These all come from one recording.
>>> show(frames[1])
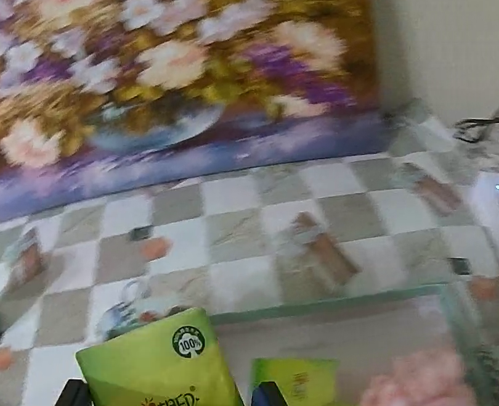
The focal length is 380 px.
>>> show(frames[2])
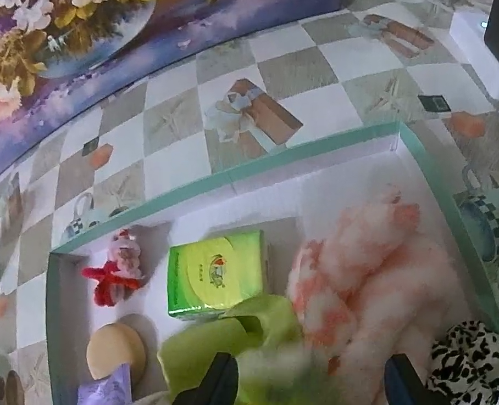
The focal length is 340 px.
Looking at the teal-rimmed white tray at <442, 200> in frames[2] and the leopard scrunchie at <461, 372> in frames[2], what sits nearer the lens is the leopard scrunchie.
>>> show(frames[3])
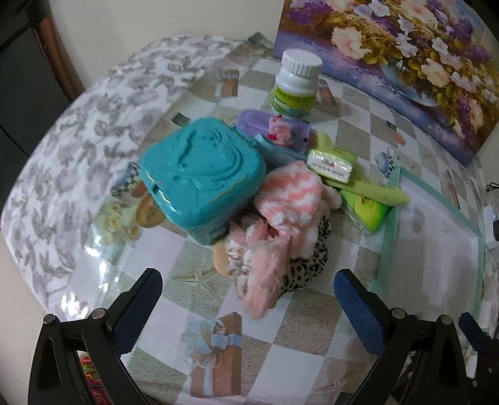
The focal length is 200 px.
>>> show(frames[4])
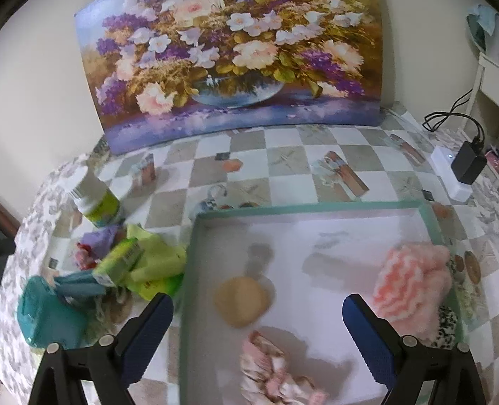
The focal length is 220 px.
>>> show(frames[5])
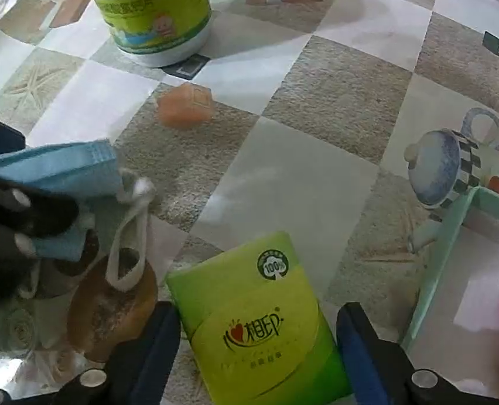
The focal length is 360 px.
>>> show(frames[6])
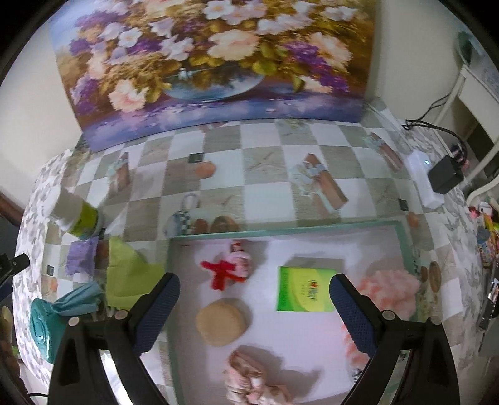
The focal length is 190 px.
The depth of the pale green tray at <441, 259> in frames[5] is eleven centimetres.
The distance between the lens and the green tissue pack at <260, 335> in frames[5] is eleven centimetres.
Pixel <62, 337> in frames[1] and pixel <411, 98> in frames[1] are fifty-eight centimetres apart.
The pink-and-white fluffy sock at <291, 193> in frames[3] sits seventeen centimetres from the camera.
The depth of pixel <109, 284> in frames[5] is fifteen centimetres.
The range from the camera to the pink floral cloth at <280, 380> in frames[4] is thirteen centimetres.
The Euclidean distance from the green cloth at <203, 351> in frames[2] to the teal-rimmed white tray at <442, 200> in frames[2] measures seventeen centimetres.
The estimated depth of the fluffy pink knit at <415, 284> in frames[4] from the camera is fourteen centimetres.
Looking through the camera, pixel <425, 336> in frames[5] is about thirteen centimetres away.
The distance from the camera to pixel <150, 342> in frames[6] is six centimetres.
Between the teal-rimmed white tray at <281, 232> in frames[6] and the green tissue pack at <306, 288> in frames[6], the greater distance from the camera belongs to the teal-rimmed white tray.
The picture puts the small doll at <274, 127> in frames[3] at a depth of twenty-one centimetres.
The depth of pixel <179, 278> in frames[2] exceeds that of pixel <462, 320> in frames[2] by four centimetres.
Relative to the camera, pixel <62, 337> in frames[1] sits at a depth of thirty-two centimetres.
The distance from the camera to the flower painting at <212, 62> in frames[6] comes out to twenty-two centimetres.
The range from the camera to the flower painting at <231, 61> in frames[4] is thirty-three centimetres.
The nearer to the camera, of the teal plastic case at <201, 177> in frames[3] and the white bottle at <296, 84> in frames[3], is the teal plastic case.
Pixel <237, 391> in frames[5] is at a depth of eleven centimetres.
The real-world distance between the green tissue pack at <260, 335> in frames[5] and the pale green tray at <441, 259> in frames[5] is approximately seven centimetres.
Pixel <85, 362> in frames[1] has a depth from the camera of ten centimetres.
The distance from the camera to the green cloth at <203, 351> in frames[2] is seventeen centimetres.
